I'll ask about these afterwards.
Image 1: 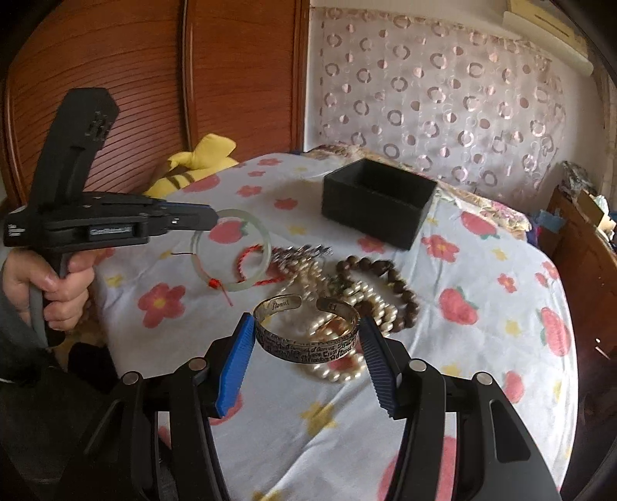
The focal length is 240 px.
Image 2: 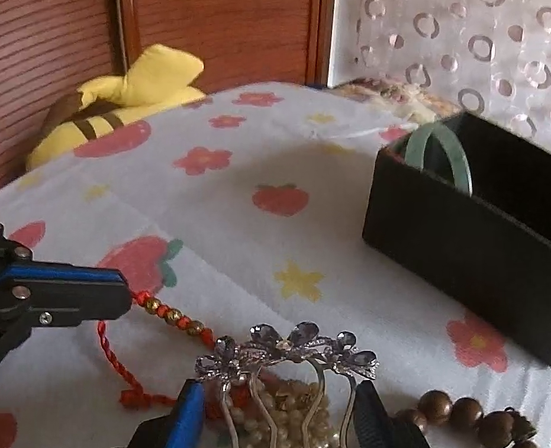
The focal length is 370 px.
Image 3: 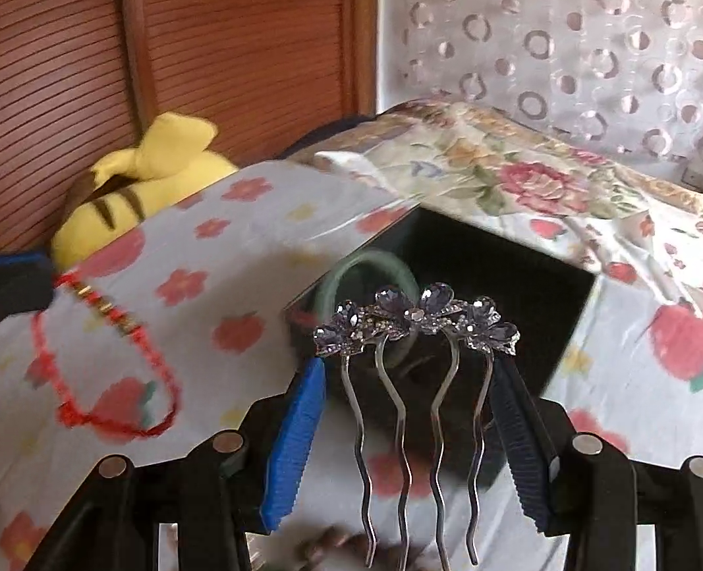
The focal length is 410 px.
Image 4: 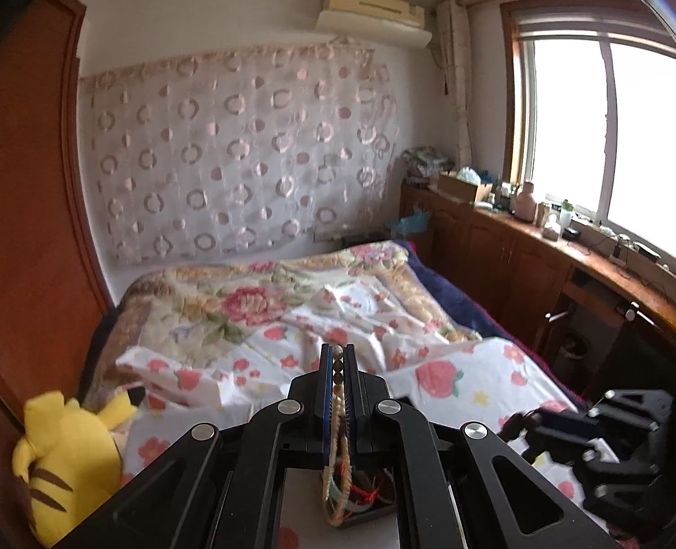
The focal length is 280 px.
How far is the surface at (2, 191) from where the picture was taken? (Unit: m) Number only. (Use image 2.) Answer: 0.26
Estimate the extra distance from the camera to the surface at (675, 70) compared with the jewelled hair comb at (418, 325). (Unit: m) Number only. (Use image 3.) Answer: 1.03
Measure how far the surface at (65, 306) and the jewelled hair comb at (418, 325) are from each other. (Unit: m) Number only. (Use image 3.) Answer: 0.33
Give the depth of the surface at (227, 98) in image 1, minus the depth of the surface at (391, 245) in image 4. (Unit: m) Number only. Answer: -0.64
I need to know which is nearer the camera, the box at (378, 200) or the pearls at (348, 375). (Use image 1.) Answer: pearls
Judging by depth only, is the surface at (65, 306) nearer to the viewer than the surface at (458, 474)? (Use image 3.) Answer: No.
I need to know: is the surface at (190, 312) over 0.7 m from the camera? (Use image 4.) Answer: Yes.
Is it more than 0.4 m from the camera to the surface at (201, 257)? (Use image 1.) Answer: No.
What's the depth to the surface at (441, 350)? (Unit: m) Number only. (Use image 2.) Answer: 0.14
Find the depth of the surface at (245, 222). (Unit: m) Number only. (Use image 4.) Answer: 1.90
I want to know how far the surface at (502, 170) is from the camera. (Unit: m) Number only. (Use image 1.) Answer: 1.38
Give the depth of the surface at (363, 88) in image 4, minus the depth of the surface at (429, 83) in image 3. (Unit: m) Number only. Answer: -0.27
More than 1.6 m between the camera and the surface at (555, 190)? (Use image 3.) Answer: No.
